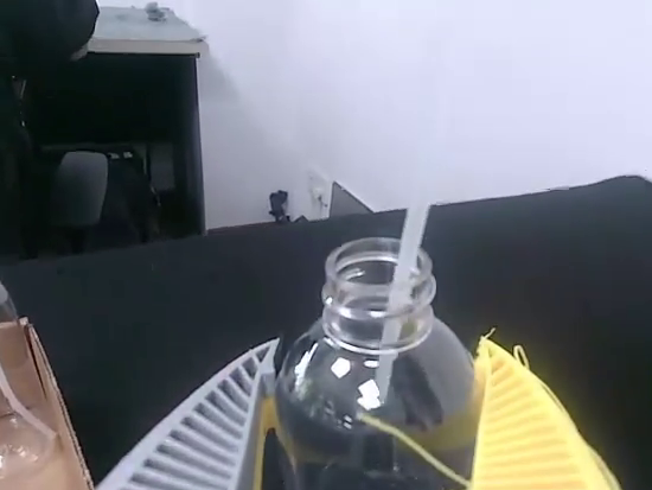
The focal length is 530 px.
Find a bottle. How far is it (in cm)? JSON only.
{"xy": [362, 489], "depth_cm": 11.1}
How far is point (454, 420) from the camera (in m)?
0.11
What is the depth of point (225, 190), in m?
1.76
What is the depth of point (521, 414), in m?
0.10
